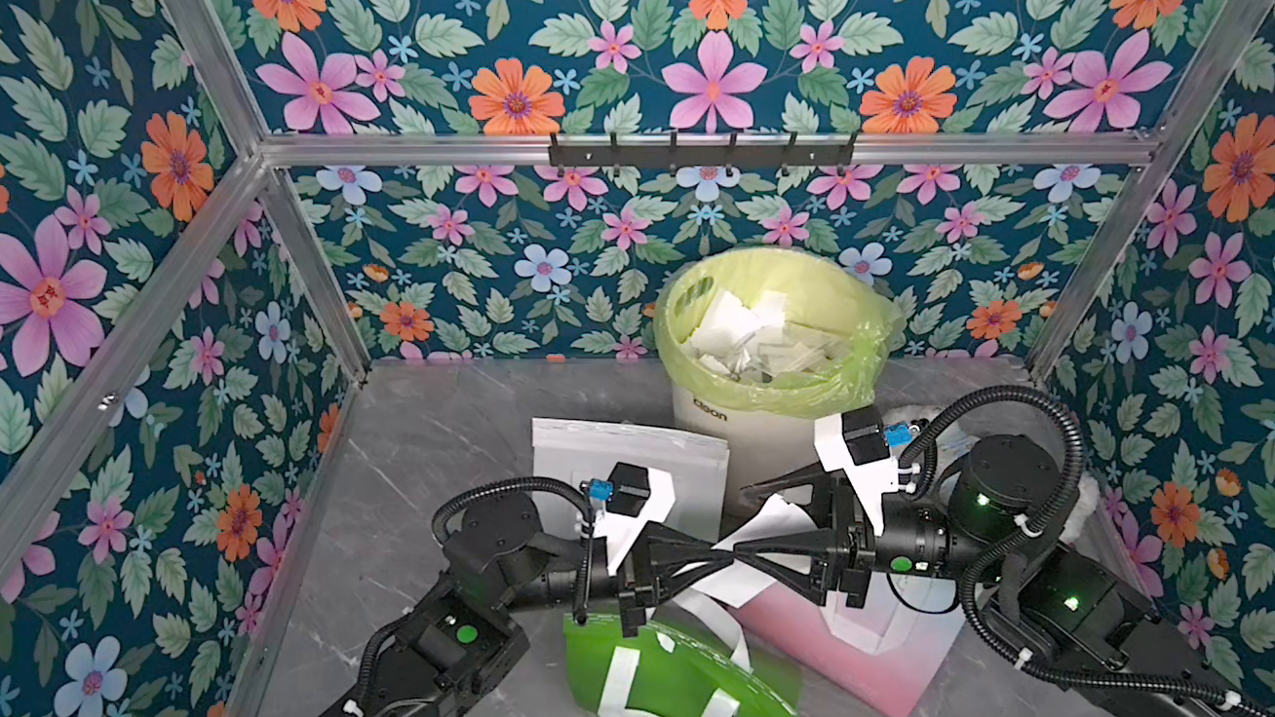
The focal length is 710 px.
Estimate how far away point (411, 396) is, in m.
1.191
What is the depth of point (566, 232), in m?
1.069
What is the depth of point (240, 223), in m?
0.946
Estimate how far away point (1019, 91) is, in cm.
90.7
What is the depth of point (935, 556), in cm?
53.6
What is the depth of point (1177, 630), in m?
0.960
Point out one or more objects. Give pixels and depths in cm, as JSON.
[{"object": "shredded paper scraps in bin", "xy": [758, 340], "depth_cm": 101.8}]
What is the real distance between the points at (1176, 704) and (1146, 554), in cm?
69.2
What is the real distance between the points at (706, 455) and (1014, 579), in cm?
39.6
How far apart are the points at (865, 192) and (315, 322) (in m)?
0.875
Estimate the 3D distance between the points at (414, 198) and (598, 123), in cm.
29.3
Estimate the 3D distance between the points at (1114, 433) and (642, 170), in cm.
80.8
